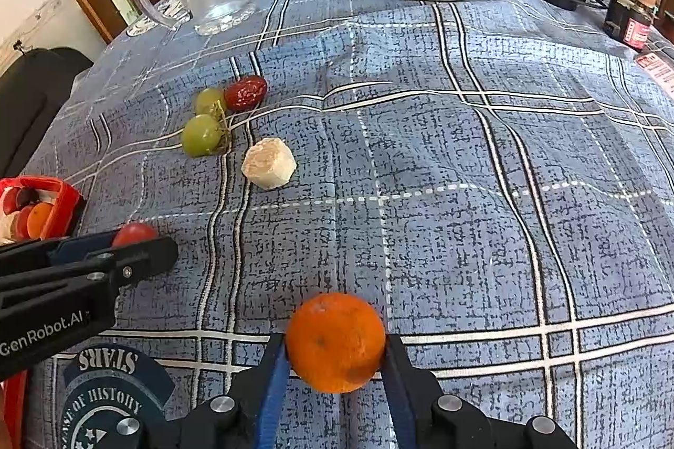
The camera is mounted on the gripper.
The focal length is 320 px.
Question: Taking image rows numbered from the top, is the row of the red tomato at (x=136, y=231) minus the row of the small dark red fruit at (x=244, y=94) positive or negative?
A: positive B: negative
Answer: A

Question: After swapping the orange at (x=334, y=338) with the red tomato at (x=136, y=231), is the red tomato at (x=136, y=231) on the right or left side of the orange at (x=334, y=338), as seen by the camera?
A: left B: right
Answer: B

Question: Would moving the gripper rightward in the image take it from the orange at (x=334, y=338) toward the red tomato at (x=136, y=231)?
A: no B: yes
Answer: A

